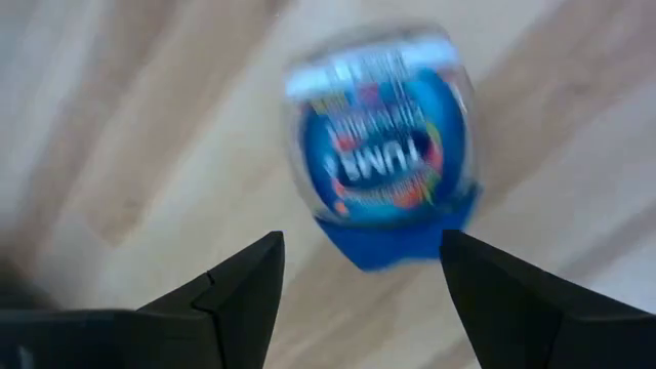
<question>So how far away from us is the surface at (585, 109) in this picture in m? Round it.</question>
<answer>0.14 m</answer>
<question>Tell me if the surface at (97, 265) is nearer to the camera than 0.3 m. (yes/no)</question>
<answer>yes</answer>
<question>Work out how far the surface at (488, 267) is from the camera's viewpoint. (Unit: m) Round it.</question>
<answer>0.08 m</answer>
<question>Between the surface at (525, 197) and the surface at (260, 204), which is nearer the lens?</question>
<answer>the surface at (525, 197)</answer>
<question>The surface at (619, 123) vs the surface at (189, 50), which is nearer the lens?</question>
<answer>the surface at (619, 123)</answer>
